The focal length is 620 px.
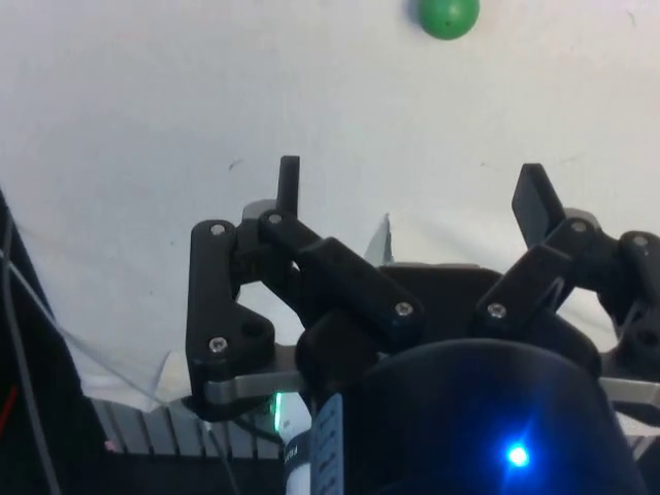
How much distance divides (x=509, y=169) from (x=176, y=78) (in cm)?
30.1

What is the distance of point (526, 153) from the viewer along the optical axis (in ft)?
1.832

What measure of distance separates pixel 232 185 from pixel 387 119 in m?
0.161

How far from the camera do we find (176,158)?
22.67 inches

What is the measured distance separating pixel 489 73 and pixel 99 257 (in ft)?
1.426

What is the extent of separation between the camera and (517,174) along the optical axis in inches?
22.63

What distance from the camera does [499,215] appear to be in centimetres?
61.0

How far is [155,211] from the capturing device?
624 millimetres

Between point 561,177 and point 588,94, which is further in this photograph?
point 561,177

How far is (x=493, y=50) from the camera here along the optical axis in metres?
0.491

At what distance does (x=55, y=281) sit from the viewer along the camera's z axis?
2.300 feet

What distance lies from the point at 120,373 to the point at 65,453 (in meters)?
0.275

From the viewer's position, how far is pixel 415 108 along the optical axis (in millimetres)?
530

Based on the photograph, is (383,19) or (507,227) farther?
(507,227)

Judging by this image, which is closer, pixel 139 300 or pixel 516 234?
pixel 516 234

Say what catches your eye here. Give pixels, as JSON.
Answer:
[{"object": "ball", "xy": [447, 13]}]

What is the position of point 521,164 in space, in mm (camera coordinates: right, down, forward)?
(170, -85, 566)

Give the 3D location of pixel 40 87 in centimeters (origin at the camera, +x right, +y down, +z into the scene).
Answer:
(-24.2, -14.3, 52.7)
